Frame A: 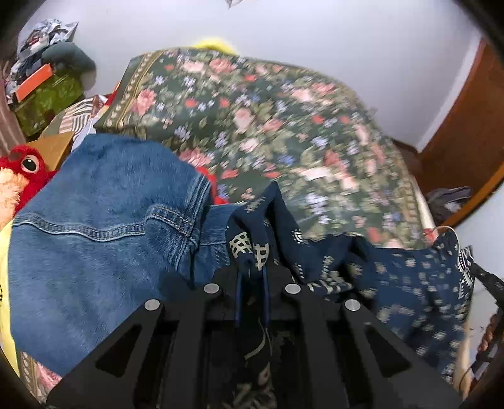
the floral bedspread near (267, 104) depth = 363 mm
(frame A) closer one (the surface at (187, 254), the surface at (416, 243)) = The surface at (187, 254)
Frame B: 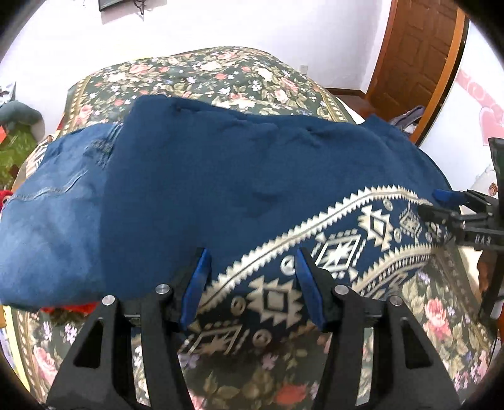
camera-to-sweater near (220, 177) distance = 140 mm
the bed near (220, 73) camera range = 376 mm
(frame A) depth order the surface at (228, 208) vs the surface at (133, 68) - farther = The surface at (133, 68)
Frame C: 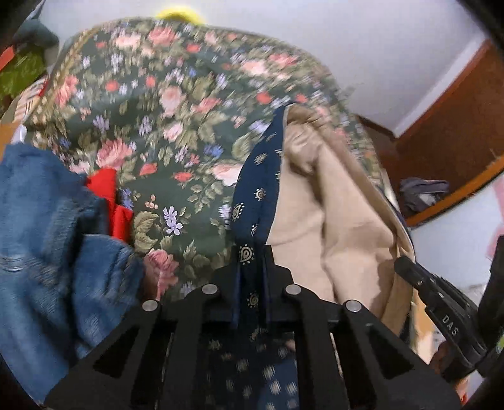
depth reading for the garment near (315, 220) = 162 mm
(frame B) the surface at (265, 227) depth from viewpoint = 137 mm
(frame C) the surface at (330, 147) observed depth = 184 mm
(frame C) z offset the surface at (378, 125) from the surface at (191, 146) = 1248 mm
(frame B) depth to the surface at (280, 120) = 193 mm
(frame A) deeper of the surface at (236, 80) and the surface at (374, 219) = The surface at (236, 80)
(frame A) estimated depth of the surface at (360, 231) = 203 mm
